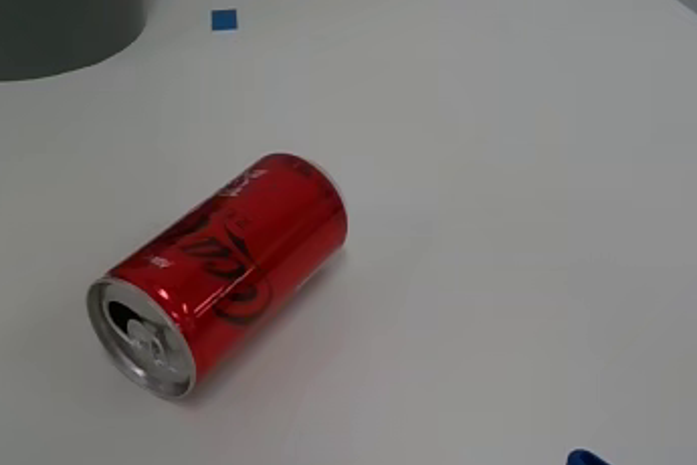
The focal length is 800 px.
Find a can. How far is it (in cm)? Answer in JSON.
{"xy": [219, 271], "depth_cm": 28.4}
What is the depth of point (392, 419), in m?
0.29
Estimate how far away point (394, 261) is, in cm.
35.6
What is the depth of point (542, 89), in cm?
47.8
